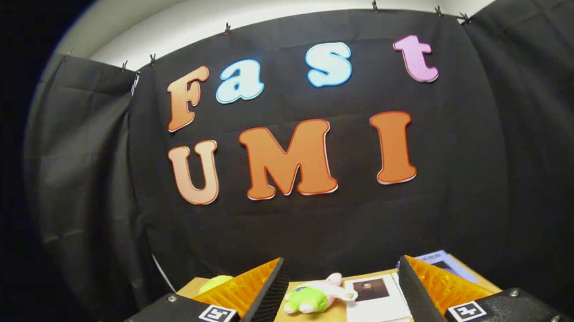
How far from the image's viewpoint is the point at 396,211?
749 millimetres

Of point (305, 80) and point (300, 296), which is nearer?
point (300, 296)

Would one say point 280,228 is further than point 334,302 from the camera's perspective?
Yes

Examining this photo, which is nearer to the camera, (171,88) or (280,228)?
(280,228)

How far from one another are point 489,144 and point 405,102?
0.43 metres

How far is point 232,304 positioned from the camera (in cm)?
8.9

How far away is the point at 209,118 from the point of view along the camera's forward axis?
932 millimetres

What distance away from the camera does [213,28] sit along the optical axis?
1.06 meters

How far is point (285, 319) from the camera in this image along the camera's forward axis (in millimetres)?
480

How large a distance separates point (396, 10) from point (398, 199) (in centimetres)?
109.5

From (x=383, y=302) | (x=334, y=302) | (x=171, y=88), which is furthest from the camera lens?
(x=171, y=88)

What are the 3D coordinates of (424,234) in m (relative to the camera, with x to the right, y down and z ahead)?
(0.537, 0.344, 0.717)

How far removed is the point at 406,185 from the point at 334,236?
0.36 meters

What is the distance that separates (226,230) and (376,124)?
788 millimetres

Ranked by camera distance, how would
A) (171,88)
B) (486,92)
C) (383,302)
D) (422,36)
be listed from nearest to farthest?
(383,302), (486,92), (422,36), (171,88)

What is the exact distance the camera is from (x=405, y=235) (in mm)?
736

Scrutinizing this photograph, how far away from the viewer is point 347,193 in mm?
793

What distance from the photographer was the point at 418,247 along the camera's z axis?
71.9 cm

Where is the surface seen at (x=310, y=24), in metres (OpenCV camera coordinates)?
(0.062, -0.751, 0.871)

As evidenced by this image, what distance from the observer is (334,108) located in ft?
2.67

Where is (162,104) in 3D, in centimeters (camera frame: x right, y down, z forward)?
(-67.5, -33.1, 99.9)

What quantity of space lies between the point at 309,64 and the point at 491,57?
0.89m

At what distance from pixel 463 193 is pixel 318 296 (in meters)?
0.70
